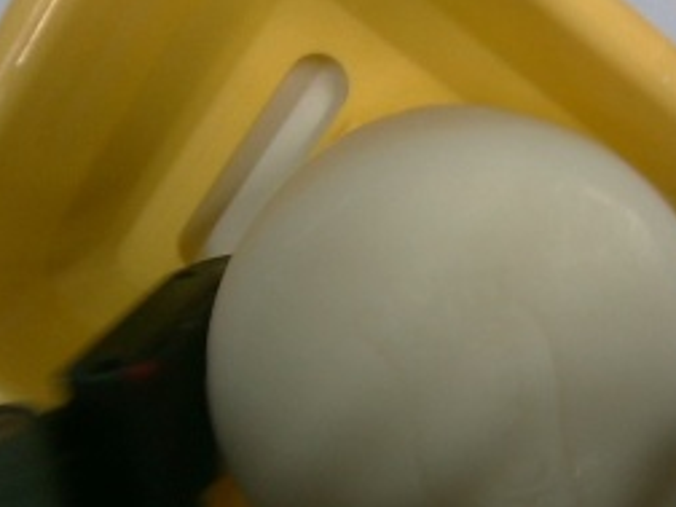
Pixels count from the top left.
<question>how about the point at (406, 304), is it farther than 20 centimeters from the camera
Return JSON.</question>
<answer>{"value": false}</answer>
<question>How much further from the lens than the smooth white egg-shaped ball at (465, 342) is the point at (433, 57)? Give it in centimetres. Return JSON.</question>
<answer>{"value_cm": 3.2}</answer>
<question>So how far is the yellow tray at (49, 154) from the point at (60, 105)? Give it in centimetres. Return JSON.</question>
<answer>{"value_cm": 0.8}</answer>
